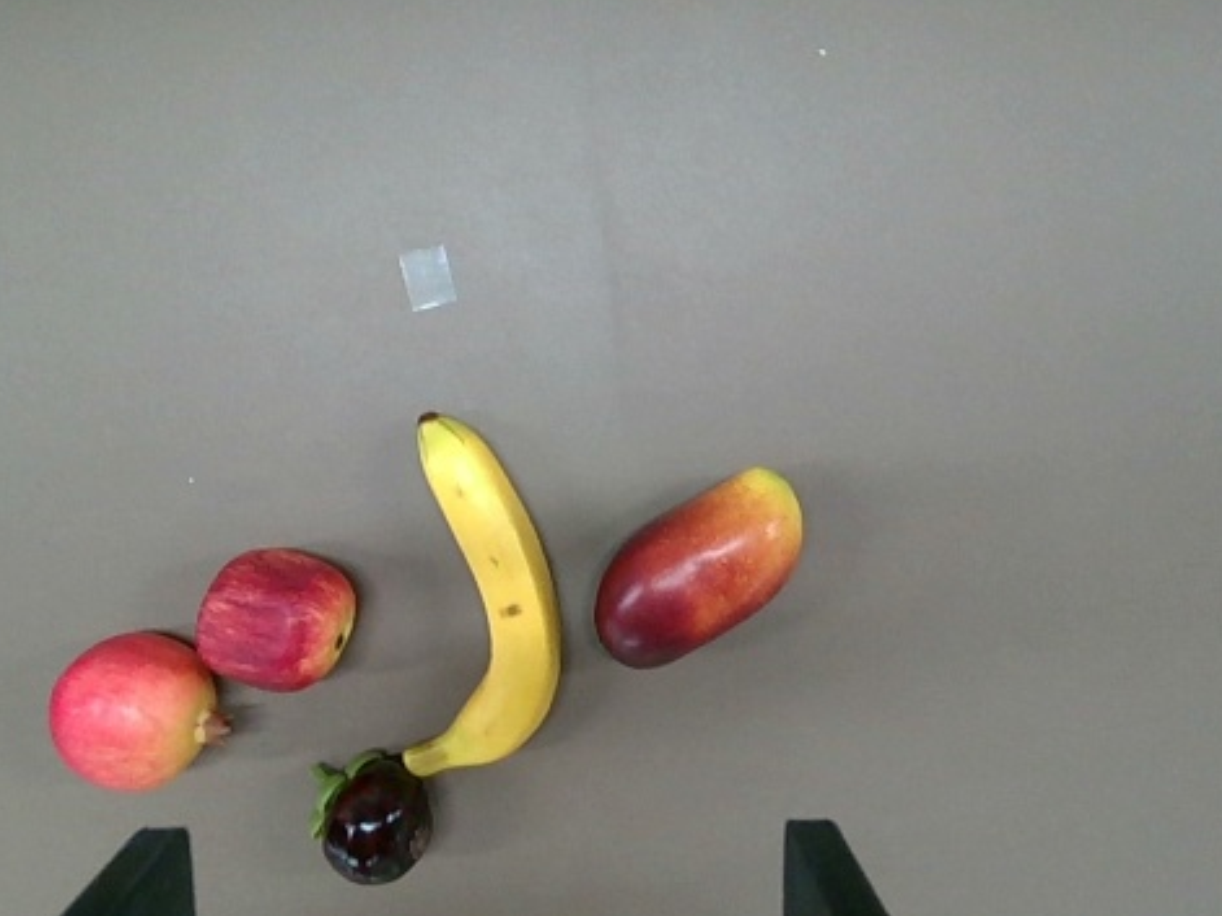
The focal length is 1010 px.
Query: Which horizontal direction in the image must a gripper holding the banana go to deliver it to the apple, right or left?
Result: Left
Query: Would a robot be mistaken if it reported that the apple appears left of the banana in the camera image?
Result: No
